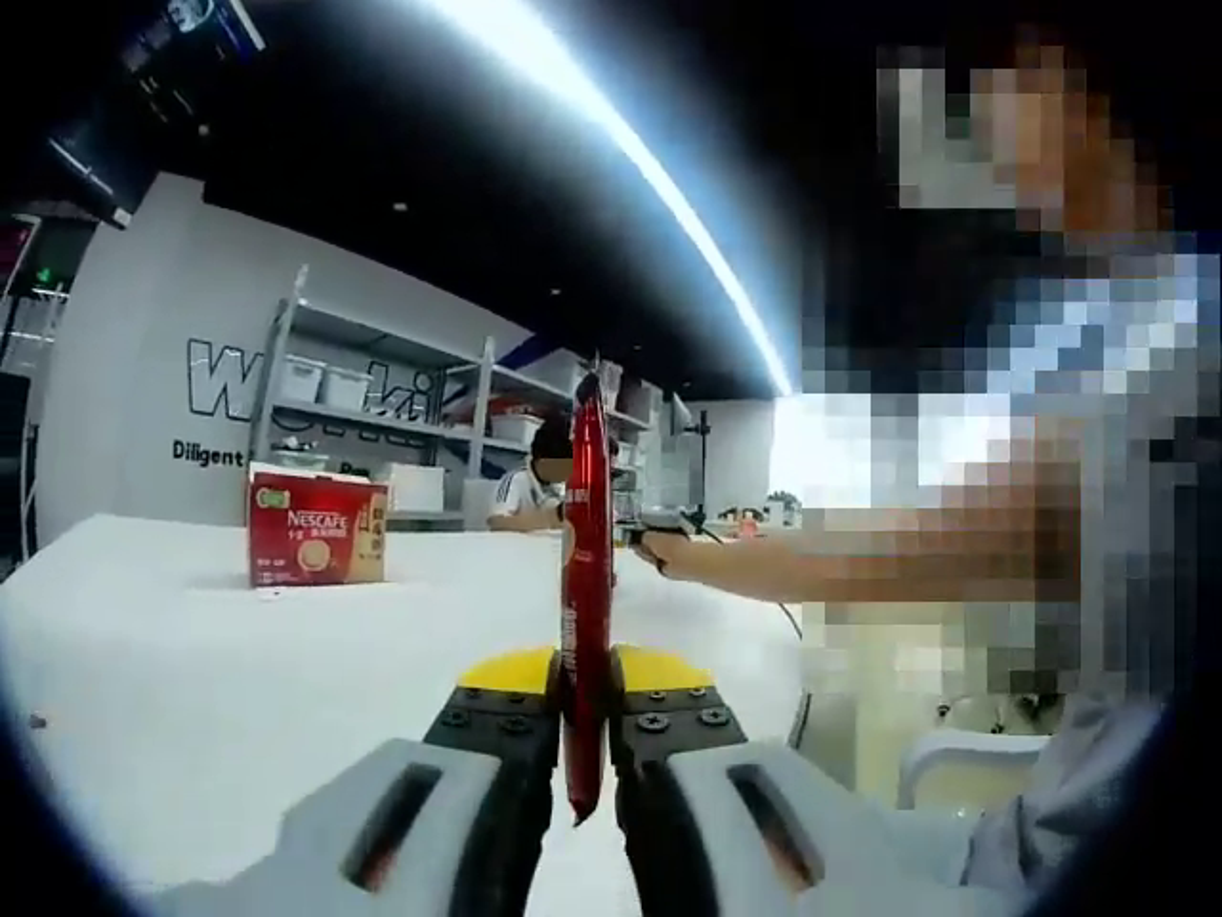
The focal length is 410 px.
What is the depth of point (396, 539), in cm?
107.6
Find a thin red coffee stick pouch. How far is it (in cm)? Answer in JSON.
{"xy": [587, 497], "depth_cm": 10.7}
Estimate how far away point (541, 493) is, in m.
1.89
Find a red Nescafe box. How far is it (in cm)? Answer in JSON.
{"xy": [316, 526], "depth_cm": 50.8}
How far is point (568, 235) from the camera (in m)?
2.60
